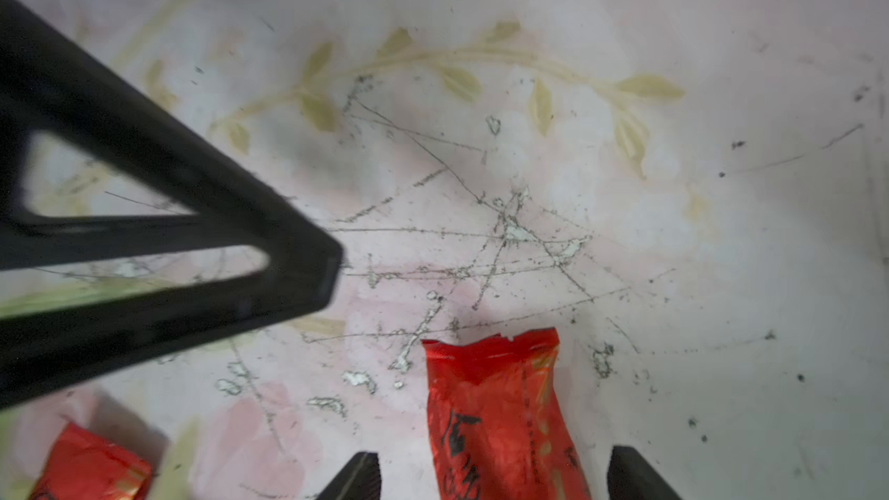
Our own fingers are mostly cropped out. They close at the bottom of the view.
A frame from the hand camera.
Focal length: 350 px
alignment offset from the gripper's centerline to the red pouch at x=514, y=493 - 1 cm to the right, 3 cm down
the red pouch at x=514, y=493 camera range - 12 cm
